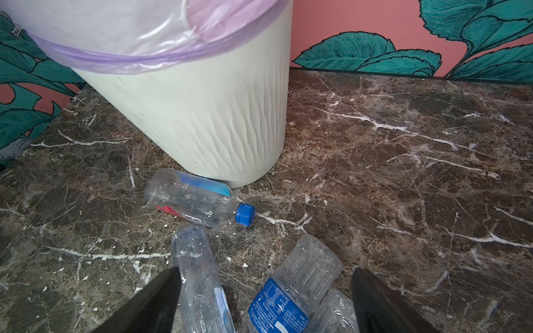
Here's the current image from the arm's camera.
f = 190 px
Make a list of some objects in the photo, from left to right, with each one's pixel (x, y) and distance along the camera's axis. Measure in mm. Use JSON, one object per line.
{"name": "clear plastic bottle", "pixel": [203, 307], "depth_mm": 230}
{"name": "clear plastic bottle", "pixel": [209, 203], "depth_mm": 279}
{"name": "white trash bin", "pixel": [216, 104], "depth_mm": 181}
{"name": "clear plastic bottle", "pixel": [285, 303], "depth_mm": 209}
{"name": "clear plastic bottle", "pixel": [336, 313], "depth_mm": 205}

